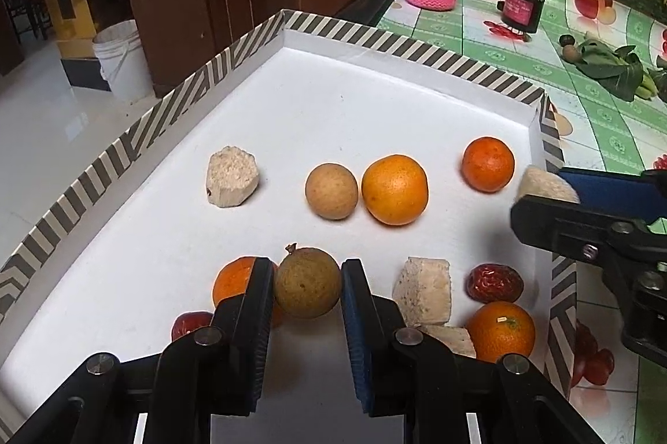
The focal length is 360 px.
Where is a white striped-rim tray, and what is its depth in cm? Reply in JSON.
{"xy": [125, 150], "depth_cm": 16.5}
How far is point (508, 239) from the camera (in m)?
0.172
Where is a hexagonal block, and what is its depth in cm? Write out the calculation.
Location: (232, 176)
Endpoints: (232, 145), (232, 207)
Size in the image = 207 - 145 = 62 px
Real size ≈ 3.1 cm
Depth = focal length × real size / size in the image = 360 × 3.1 / 62 = 18.0 cm
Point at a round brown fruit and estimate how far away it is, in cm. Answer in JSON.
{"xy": [308, 282], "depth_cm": 10.9}
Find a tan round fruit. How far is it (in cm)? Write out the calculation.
Location: (331, 190)
Endpoints: (332, 163), (332, 221)
Size in the image = 221 - 163 = 58 px
Real size ≈ 2.8 cm
Depth = focal length × real size / size in the image = 360 × 2.8 / 58 = 17.4 cm
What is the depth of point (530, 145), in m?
0.225
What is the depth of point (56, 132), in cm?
154.6
